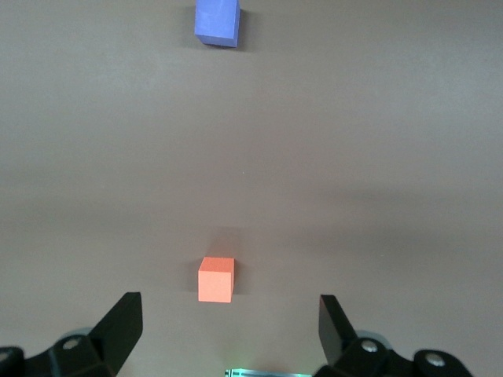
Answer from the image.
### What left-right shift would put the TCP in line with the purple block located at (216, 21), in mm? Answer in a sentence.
The side offset from the fingertips to the purple block located at (216, 21) works out to 41 millimeters left.

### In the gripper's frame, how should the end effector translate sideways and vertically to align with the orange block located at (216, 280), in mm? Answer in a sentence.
The sideways and vertical offset from the gripper's axis to the orange block located at (216, 280) is 54 millimeters left and 152 millimeters down.

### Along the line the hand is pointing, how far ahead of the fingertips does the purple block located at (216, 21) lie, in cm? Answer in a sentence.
The approach depth from the fingertips to the purple block located at (216, 21) is about 31.7 centimeters.

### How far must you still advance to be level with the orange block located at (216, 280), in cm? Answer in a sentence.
Depth-wise, along the approach, the orange block located at (216, 280) lies in front of the fingers by 38.3 centimeters.

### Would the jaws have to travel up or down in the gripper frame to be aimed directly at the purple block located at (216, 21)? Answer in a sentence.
For pointing at the purple block located at (216, 21), the required vertical shift in the end effector's frame is up.

